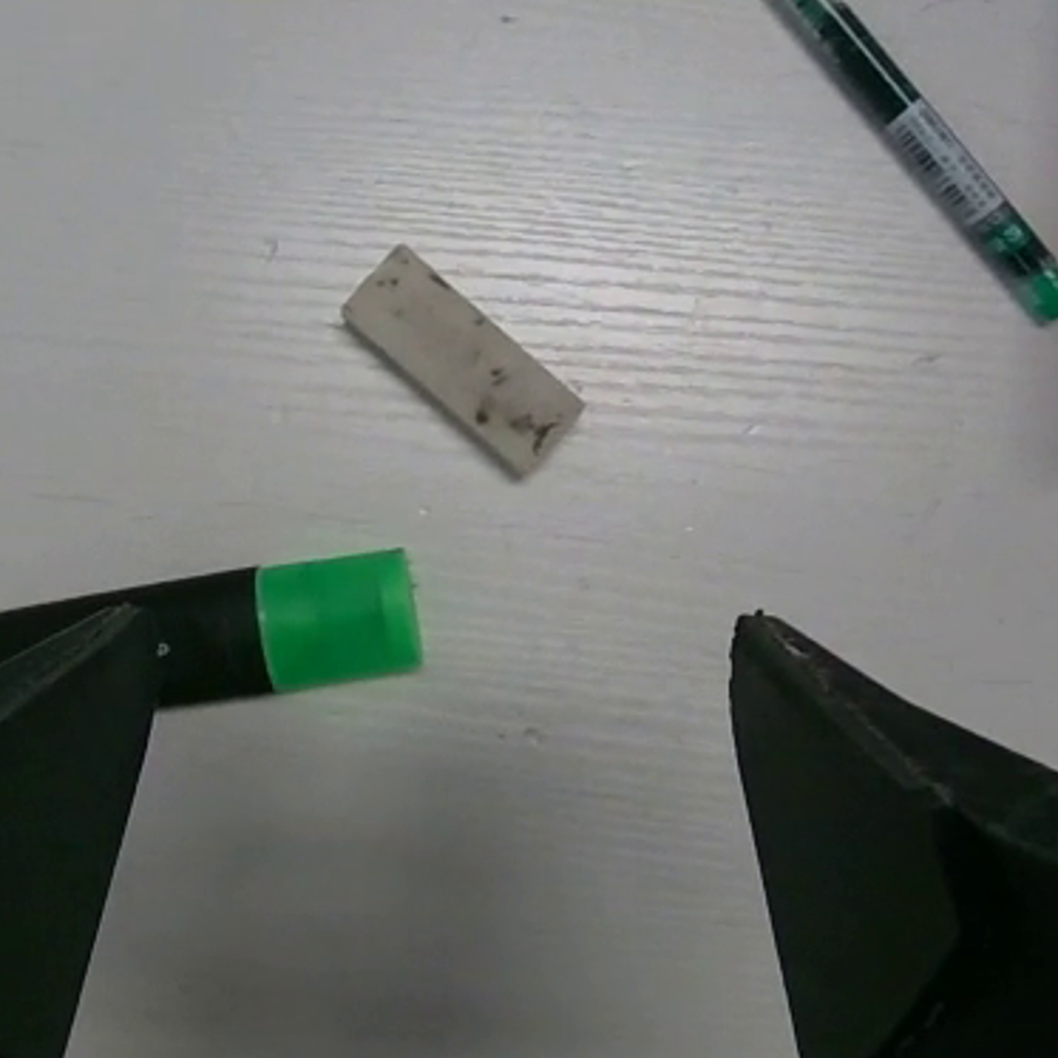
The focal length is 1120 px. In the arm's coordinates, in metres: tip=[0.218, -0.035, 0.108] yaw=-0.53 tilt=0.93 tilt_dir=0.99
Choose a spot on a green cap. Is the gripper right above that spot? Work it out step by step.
Green cap: at (338, 616)
Where the gripper would land: (430, 604)
Gap right in the picture ≈ -0.020 m
Gap up in the picture ≈ -0.002 m
Picture right, in the arm's axes = (cos(yaw), sin(yaw)) = (cos(-0.53), sin(-0.53)) = (0.863, -0.506)
Picture up, in the arm's axes = (-sin(yaw), cos(yaw)) = (0.506, 0.863)
Move = gap right × picture right + gap up × picture up = -0.020 × (0.863, -0.506) + (-0.002) × (0.506, 0.863) = (-0.018, 0.008) m
New position = tip + move = (0.218, -0.035) + (-0.018, 0.008) = (0.200, -0.027) m
Length of the move = √((-0.018)² + 0.008²) = 0.01970 m
Lined up (within 0.02 m)? 0.01970 < 0.02, so yes
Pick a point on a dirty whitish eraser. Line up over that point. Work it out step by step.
Dirty whitish eraser: at (407, 316)
Where the gripper would land: (430, 604)
Gap right in the picture ≈ -0.005 m
Gap up in the picture ≈ 0.062 m
Picture right, in the arm's axes = (cos(yaw), sin(yaw)) = (cos(-0.53), sin(-0.53)) = (0.863, -0.506)
Picture up, in the arm's axes = (-sin(yaw), cos(yaw)) = (0.506, 0.863)
Move = gap right × picture right + gap up × picture up = -0.005 × (0.863, -0.506) + 0.062 × (0.506, 0.863) = (0.027, 0.056) m
New position = tip + move = (0.218, -0.035) + (0.027, 0.056) = (0.245, 0.021) m
Length of the move = √(0.027² + 0.056²) = 0.062 m
Lined up to begin with (within 0.02 m)? 0.062 ≥ 0.02, so no
